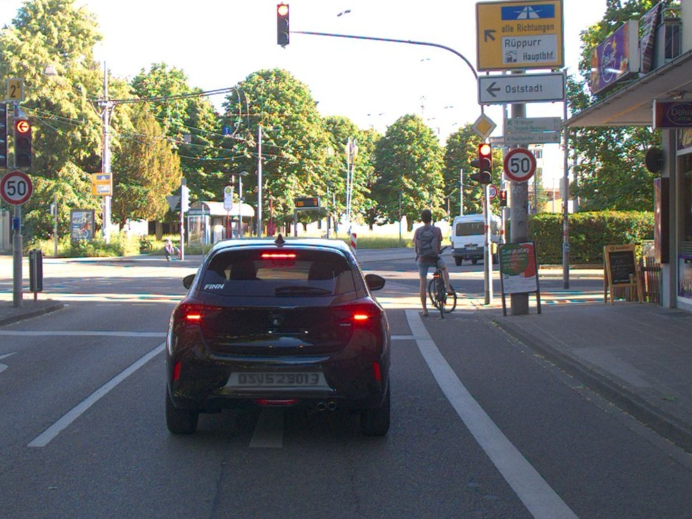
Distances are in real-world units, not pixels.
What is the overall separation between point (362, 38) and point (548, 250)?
1851cm

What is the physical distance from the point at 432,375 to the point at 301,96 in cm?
6715

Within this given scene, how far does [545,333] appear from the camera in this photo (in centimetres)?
1350

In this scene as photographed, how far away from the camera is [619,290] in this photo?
70.7ft

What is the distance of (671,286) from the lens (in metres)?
17.1

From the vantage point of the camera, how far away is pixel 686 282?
16.7 meters

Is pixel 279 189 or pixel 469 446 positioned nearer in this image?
pixel 469 446

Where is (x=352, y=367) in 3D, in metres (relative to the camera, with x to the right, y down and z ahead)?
(0.04, 0.74, 7.02)

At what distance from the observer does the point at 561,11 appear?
17436mm

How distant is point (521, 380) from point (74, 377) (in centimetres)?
460

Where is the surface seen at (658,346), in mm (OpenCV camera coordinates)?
(3658, 976, 11592)

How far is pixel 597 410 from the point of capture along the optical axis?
8.54 m

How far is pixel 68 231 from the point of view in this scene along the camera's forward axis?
6177 centimetres

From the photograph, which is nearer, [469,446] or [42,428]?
[469,446]

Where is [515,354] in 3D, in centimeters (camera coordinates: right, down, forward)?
(209, 113, 1220)

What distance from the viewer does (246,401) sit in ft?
22.6

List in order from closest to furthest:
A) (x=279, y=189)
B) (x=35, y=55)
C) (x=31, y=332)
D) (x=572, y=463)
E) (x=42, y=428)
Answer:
(x=572, y=463), (x=42, y=428), (x=31, y=332), (x=35, y=55), (x=279, y=189)

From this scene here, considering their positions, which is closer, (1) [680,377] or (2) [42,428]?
(2) [42,428]

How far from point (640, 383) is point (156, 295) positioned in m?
14.8

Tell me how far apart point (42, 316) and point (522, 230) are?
24.7 metres

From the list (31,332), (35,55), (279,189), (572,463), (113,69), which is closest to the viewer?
(572,463)

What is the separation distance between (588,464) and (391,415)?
146cm

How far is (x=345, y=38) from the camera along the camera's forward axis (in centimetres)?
2078
